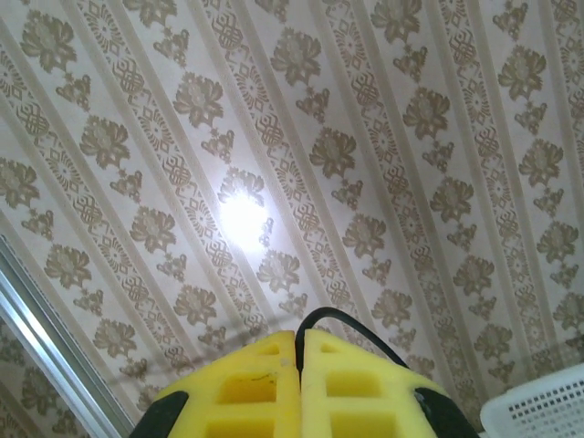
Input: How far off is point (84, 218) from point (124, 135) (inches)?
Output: 5.3 inches
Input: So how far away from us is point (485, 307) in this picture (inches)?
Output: 22.9 inches
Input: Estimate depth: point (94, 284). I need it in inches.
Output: 20.9 inches
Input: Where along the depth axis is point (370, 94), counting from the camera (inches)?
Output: 19.0 inches
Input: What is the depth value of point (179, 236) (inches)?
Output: 20.5 inches
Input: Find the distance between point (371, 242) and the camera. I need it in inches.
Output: 21.3 inches
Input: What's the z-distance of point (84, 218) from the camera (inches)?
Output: 19.8 inches
